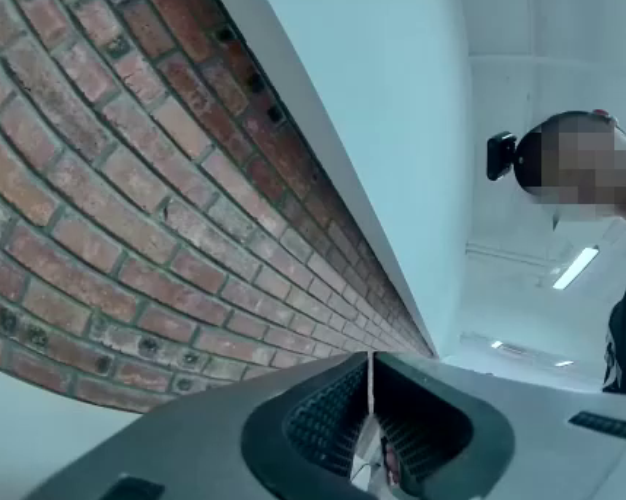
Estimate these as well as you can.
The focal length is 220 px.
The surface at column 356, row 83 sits 38 centimeters from the camera.
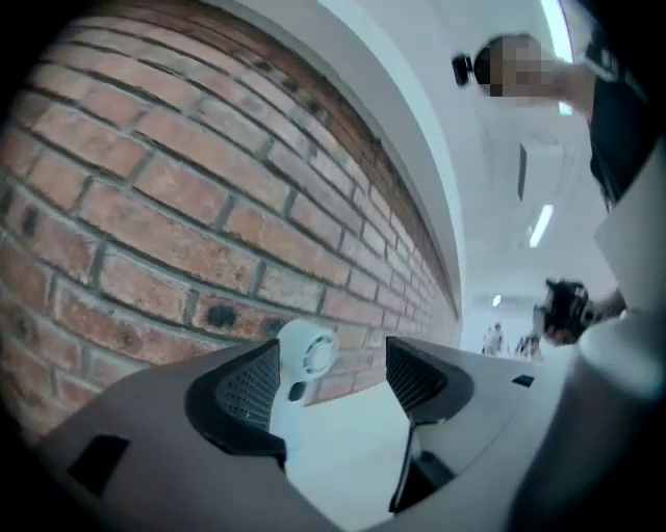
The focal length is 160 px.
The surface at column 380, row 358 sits 42 centimeters from the camera.
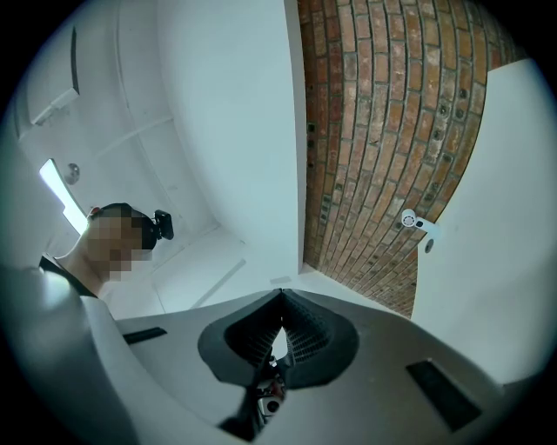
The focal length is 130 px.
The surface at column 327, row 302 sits 8 centimeters from the camera.
